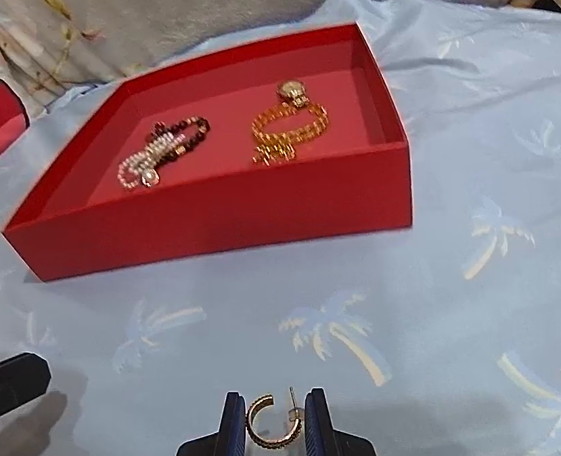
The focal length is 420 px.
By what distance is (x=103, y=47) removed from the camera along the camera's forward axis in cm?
54.3

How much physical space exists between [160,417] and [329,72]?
1.111ft

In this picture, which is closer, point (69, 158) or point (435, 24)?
point (69, 158)

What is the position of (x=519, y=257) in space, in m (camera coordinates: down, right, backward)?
(0.010, 0.112, -0.175)

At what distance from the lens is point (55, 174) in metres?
0.28

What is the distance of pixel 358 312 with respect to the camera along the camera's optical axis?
17.5 centimetres

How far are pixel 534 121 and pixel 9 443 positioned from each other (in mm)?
382

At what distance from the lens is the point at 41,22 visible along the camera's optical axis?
1.666 ft

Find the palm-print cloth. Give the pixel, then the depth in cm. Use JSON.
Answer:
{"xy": [545, 228], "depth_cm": 18.5}

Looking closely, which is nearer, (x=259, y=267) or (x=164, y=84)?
(x=259, y=267)

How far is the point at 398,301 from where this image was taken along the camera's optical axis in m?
0.17

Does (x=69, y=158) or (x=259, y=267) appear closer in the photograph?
(x=259, y=267)

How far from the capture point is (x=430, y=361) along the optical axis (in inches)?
5.83

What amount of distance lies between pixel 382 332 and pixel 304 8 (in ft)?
1.49

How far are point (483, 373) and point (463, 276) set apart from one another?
5.0 cm

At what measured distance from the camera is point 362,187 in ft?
0.63

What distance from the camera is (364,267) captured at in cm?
19.4

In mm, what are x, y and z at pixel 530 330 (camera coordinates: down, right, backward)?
(38, 102, -145)
